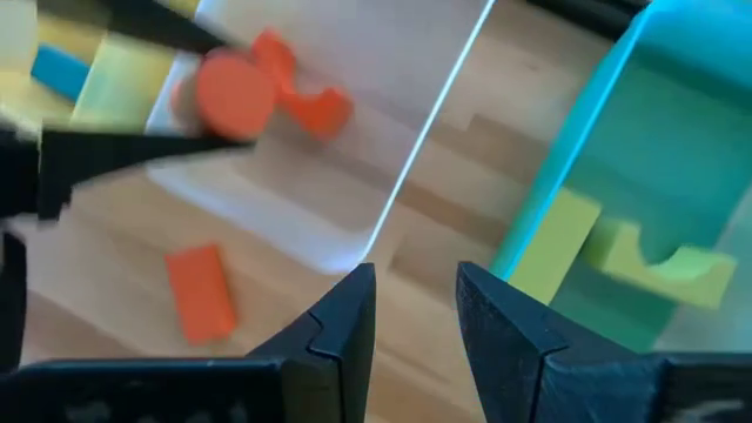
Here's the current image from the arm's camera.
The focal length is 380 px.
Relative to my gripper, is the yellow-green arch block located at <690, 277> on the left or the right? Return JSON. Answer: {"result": "right"}
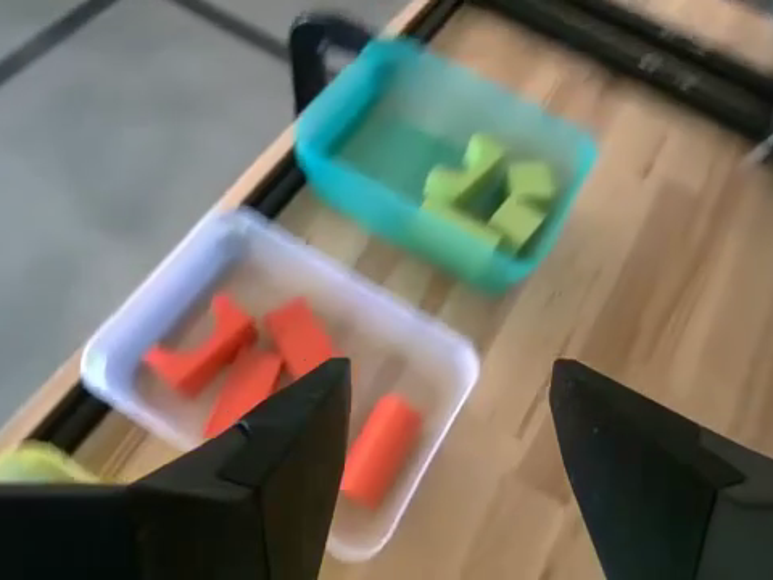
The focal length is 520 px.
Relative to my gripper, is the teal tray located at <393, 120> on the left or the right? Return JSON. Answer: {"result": "left"}
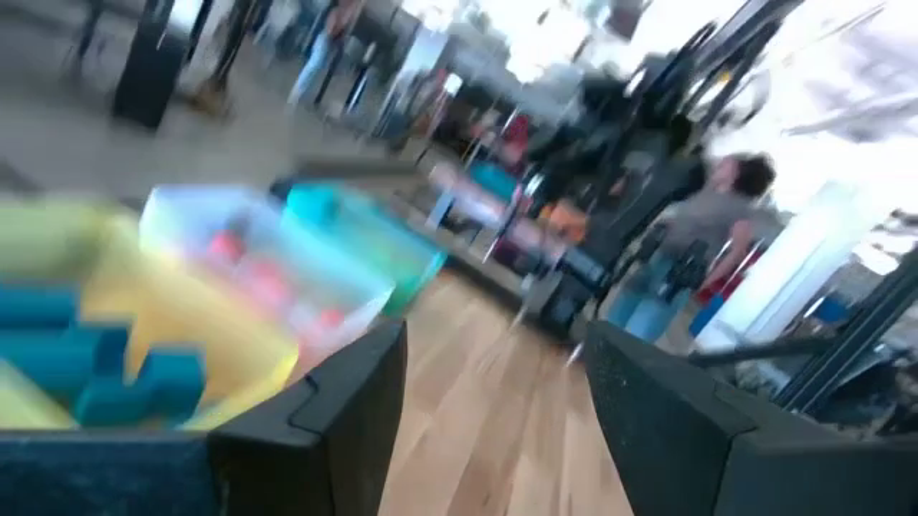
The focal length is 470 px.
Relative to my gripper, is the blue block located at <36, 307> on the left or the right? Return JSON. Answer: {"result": "left"}
